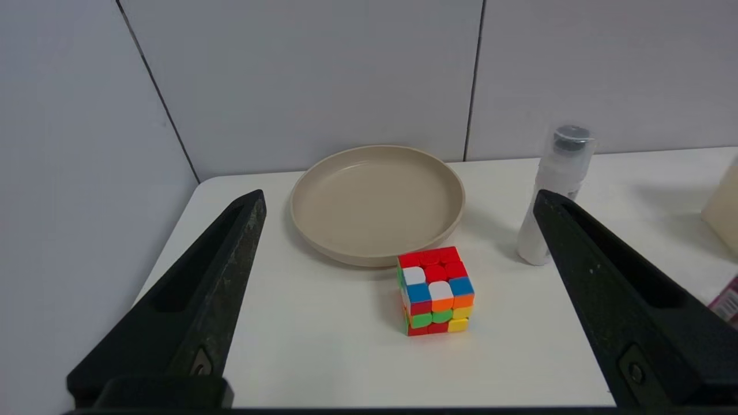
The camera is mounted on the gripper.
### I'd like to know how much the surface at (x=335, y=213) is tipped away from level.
About 2°.

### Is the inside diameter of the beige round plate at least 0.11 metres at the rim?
Yes.

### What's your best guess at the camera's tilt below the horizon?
About 41°.

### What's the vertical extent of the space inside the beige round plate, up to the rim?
About 0.03 metres.

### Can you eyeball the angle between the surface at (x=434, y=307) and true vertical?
About 1°.

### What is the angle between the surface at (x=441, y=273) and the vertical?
About 89°.

